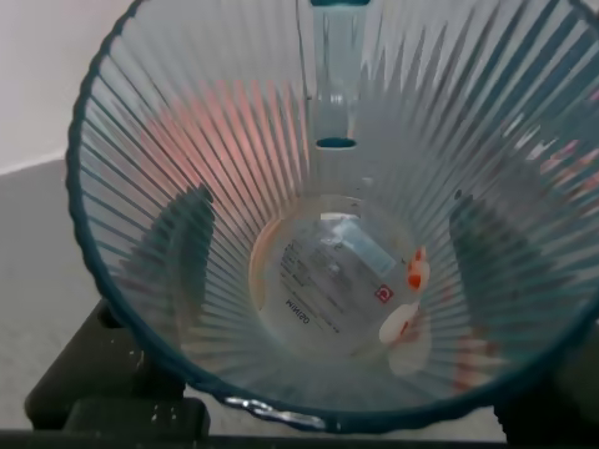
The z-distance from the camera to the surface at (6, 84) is 37.6cm.
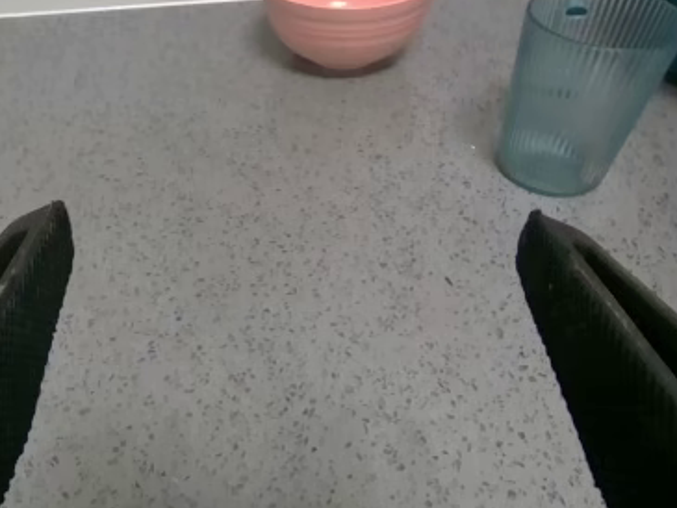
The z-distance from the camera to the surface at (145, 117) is 46.7cm.
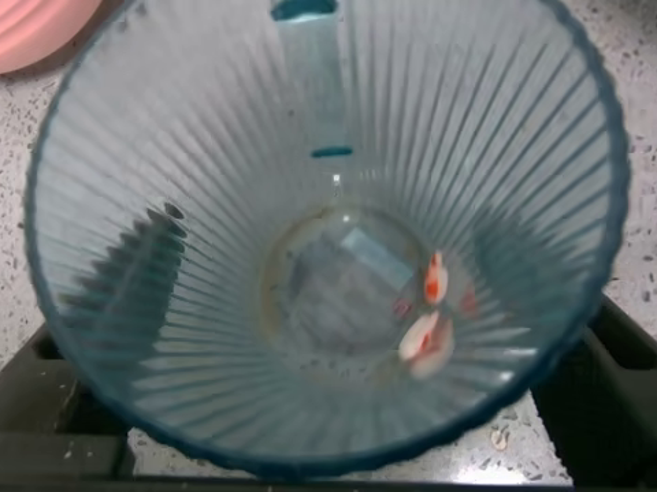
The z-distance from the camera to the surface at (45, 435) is 6.0cm.
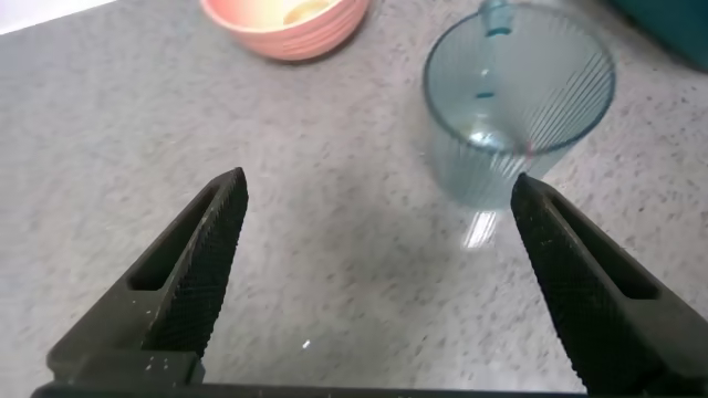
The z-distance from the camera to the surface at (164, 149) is 33.7cm.
